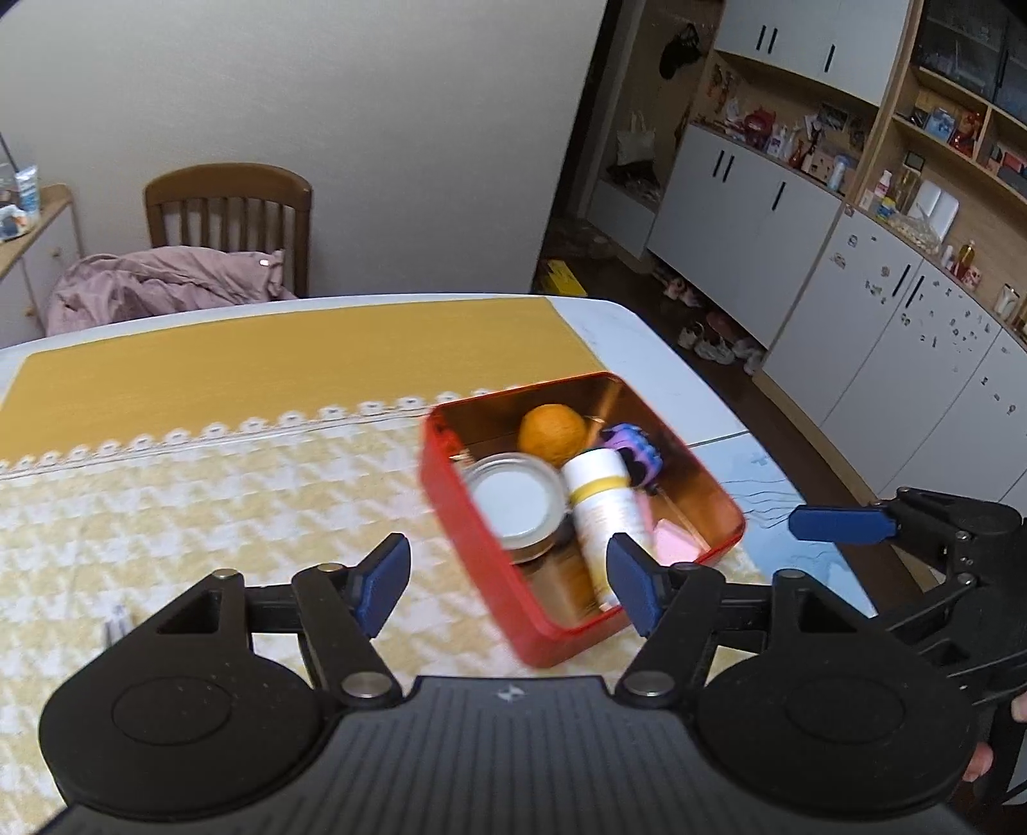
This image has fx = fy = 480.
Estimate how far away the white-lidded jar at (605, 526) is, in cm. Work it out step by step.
Real size ≈ 4.5 cm
Endpoints: (577, 536), (641, 515)
Size in the image = √((641 - 577)² + (536 - 515)²) = 67 px
Distance = focal length × real size / size in the image = 480 × 4.5 / 67 = 32.2 cm
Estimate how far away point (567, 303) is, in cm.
62.0
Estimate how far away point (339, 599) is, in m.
0.087
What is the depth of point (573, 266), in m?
2.502
